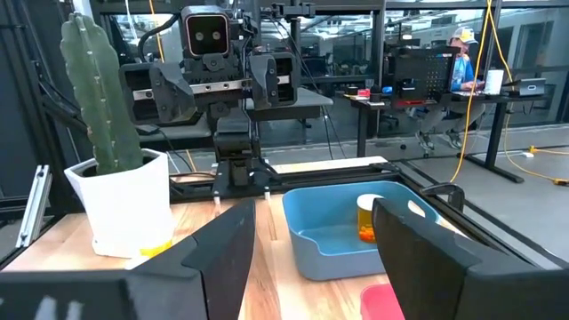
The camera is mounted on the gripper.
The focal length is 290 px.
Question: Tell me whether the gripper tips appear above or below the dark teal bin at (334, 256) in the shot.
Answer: Above

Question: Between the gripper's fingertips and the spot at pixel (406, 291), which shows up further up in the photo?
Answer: The gripper's fingertips

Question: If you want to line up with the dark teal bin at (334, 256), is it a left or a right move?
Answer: Right

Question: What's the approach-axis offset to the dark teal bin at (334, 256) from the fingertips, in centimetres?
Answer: 20.0 centimetres

